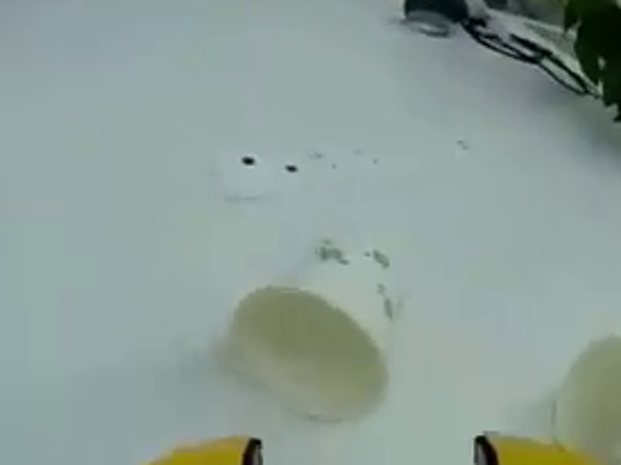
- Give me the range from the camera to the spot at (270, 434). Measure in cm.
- Around 21.5 cm.
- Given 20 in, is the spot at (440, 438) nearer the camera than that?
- Yes.
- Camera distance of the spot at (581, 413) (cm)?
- Around 22.1 cm.
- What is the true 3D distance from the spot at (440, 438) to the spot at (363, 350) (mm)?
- Around 86 mm.
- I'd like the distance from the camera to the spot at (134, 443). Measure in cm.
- Around 19.5 cm.
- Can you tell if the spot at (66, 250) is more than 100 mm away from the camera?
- Yes.
